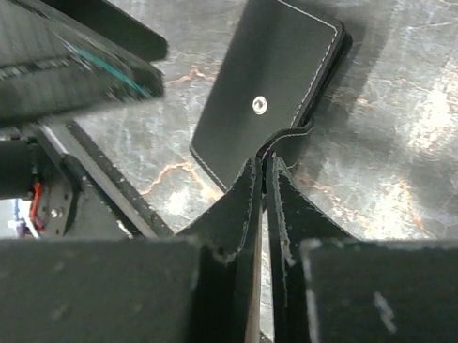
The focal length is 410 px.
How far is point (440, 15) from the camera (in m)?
0.17
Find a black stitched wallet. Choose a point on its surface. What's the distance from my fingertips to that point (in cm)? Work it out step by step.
Where the fingertips would meet: at (266, 166), depth ≈ 14.9 cm
Black stitched wallet: at (292, 43), depth ≈ 19.1 cm
Forward = object depth - fingertip depth = 19.1 - 14.9 = 4.2 cm
Right of the fingertips ≈ 1.2 cm
Down from the fingertips ≈ -5.3 cm
Distance = √(forward² + right² + down²) = √(4.2² + 1.2² + (-5.3)²) = 6.9 cm
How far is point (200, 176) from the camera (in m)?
0.27
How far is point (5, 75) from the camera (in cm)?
15.7
